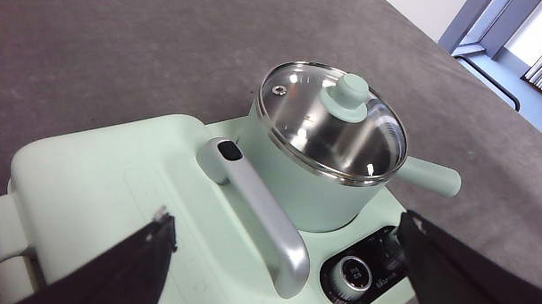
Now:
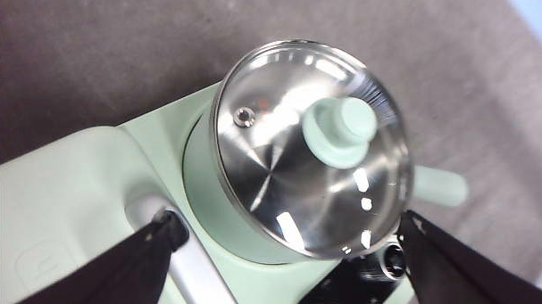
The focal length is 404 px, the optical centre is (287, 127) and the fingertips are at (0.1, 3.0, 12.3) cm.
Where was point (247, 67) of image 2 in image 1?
[280, 71]
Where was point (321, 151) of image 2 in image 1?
[335, 110]
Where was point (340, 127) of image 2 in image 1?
[344, 86]
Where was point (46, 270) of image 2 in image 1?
[144, 181]
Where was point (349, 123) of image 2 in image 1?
[349, 82]
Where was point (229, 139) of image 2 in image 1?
[270, 100]
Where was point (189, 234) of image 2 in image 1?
[242, 155]
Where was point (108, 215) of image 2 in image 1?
[185, 158]
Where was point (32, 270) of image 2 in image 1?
[134, 180]
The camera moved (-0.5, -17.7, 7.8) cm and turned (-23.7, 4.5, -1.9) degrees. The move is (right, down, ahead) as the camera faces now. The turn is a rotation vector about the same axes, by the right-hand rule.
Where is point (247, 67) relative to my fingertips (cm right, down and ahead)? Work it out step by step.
Same point in image 1: (280, 71)
Lens distortion: small
With the camera's turn undone = (280, 71) rotated by (23.7, -4.5, 1.9) degrees = (249, -123)
Disparity in y = -123 - 67 = -190 px
Pixels from centre = -123 - 127 = -250 px
Depth = (focal length * move down - pixels from centre * move ahead) / disparity = (404 * (-17.7) - (-250) * 7.8) / (-190) = (-7150.8 - (-1950)) / (-190) = -5200.8 / (-190) = 27.4 cm
Right of the camera = (x - centre x) * depth / focal length = (247 - 287) * 27.4 / 404 = -2.7 cm
Down from the camera = (y - centre y) * depth / focal length = (67 - 127) * 27.4 / 404 = -4.1 cm
Offset = (right, down, depth) - fingertips = (-2.7, -4.1, 27.4) - (0.1, 3.0, 12.3) = (-2.8, -7.1, 15.1) cm
Between the fingers? no
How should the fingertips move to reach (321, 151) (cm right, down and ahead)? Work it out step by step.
Same point in image 1: (335, 110)
Lens distortion: small
With the camera's turn undone = (335, 110) rotated by (23.7, -4.5, 1.9) degrees = (310, -69)
Disparity in y = -69 - 151 = -220 px
Pixels from centre = -69 - 127 = -196 px
Depth = (focal length * move down - pixels from centre * move ahead) / disparity = (404 * (-17.7) - (-196) * 7.8) / (-220) = (-7150.8 - (-1528.8)) / (-220) = -5622 / (-220) = 25.6 cm
Right of the camera = (x - centre x) * depth / focal length = (321 - 287) * 25.6 / 404 = 2.2 cm
Down from the camera = (y - centre y) * depth / focal length = (151 - 127) * 25.6 / 404 = 1.5 cm
Offset = (right, down, depth) - fingertips = (2.2, 1.5, 25.6) - (0.1, 3.0, 12.3) = (2.1, -1.5, 13.3) cm
Between the fingers? no
